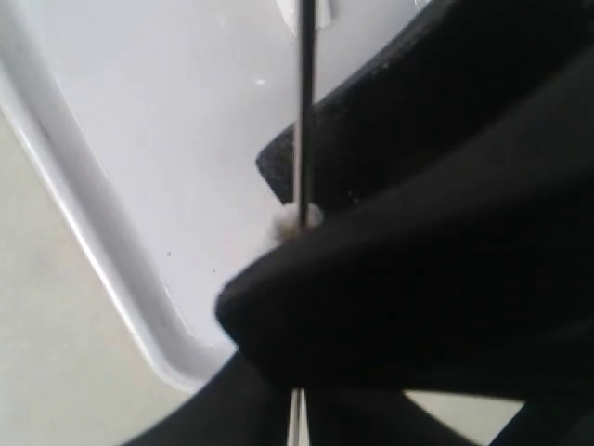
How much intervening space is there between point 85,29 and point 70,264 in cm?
8.9

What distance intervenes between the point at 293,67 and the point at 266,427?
165mm

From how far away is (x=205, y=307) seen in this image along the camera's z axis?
19.5cm

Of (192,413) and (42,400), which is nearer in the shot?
(192,413)

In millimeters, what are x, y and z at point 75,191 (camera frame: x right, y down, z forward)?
(-82, -4, 172)

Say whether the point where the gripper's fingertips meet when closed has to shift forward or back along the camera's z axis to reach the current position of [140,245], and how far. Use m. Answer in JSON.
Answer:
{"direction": "forward", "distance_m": 0.064}

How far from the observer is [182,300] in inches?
7.54

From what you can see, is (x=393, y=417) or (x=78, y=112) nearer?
(x=393, y=417)

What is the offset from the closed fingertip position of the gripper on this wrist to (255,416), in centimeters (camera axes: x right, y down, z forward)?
(-0.7, -0.2, -5.5)

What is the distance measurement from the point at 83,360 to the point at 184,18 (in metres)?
0.141

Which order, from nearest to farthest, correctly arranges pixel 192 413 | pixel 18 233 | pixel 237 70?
pixel 192 413 < pixel 18 233 < pixel 237 70

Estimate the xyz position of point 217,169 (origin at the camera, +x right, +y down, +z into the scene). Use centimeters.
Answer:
(-3.3, -1.4, 19.2)

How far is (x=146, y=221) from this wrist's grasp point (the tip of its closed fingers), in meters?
0.092

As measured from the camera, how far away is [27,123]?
0.540 feet

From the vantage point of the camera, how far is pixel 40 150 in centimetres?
16.6

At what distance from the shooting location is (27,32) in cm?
16.5

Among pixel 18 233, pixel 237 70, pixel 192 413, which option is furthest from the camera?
pixel 237 70

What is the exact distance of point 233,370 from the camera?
7.9 cm

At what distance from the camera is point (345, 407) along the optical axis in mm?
68

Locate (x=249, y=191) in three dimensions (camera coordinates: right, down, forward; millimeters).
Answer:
(-20, -5, 197)

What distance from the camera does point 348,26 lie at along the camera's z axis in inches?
8.24

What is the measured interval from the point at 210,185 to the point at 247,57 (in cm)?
5.6

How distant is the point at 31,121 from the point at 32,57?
23 millimetres

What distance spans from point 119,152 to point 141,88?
0.026 meters

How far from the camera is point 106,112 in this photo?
176 millimetres

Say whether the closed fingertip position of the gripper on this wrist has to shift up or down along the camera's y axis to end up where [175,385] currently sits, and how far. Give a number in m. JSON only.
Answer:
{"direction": "down", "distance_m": 0.043}
